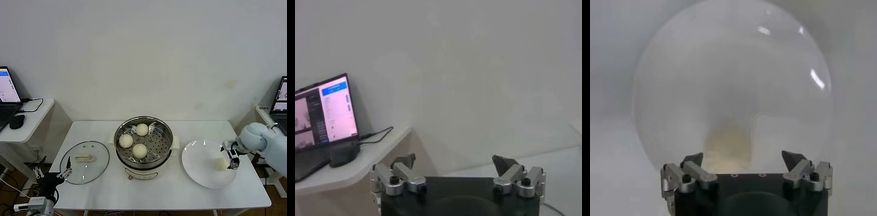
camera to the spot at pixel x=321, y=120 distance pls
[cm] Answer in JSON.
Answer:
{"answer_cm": 76.5}
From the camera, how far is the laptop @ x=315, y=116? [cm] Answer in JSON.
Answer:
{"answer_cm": 77.4}
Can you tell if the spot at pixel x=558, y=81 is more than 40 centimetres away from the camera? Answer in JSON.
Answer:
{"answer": true}
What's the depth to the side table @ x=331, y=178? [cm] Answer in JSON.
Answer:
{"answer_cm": 43.2}
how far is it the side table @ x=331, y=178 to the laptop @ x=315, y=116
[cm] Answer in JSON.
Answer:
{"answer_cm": 43.3}
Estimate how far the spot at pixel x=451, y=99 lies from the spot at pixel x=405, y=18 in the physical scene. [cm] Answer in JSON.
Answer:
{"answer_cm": 30.6}
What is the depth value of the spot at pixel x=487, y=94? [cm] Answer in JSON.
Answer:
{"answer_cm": 64.1}
